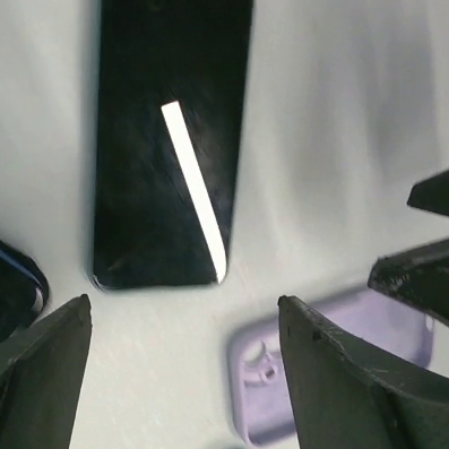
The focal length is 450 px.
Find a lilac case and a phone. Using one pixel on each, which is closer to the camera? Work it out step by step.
Lilac case: at (386, 322), depth: about 28.1 cm
Phone: at (175, 27), depth: about 18.5 cm
Comparison: 18.5 < 28.1
Closer: phone
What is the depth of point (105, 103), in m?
0.18
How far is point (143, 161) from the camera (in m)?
0.19
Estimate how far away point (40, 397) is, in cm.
9.9
